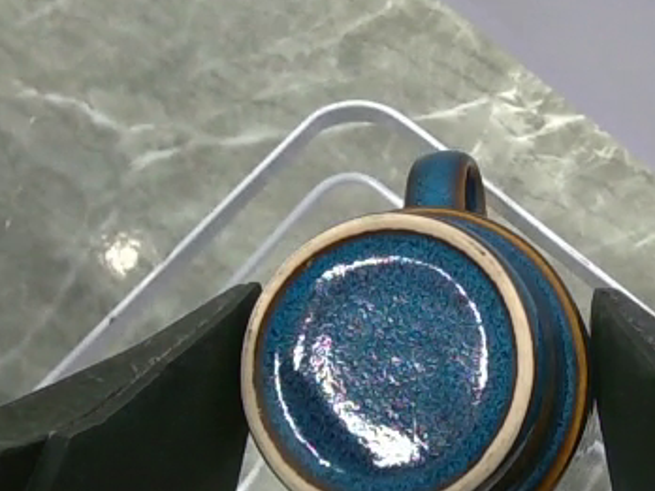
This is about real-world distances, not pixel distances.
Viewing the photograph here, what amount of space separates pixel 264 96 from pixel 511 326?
0.255 meters

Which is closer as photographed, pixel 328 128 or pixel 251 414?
pixel 251 414

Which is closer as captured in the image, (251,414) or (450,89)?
(251,414)

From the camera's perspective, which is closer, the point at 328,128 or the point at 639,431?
the point at 639,431

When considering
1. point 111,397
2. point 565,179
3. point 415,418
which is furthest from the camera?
point 565,179

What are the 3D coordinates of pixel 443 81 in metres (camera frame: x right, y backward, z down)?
(0.055, -0.347, -0.078)

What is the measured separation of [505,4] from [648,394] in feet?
0.916

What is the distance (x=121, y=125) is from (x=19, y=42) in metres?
0.066

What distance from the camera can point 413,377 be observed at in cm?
11.7

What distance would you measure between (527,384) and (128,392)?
0.184 ft

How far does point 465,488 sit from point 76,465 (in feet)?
0.183

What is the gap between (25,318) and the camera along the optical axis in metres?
0.323

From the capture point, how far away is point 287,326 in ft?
0.419

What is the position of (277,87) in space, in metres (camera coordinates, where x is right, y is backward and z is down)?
(-0.022, -0.350, -0.074)

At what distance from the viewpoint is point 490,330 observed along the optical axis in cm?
11.5

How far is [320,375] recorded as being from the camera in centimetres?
12.3

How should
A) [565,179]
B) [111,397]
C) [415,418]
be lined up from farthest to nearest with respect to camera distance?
[565,179] → [415,418] → [111,397]

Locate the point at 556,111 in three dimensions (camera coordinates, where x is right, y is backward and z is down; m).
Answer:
(0.108, -0.338, -0.064)

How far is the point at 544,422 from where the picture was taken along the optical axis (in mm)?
116

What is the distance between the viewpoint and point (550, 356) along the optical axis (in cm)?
11.7

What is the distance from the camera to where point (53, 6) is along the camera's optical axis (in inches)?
14.55

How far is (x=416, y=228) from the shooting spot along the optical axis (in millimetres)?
124

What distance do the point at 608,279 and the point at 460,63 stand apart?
125 millimetres
